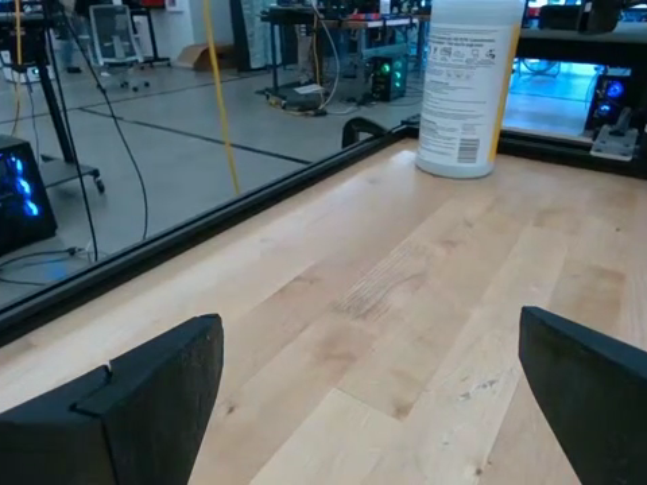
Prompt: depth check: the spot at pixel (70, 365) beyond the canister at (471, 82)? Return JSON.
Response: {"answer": false}

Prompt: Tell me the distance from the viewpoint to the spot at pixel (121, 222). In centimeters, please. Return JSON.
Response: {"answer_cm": 227.0}

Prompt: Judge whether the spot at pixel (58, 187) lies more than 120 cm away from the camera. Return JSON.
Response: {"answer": true}

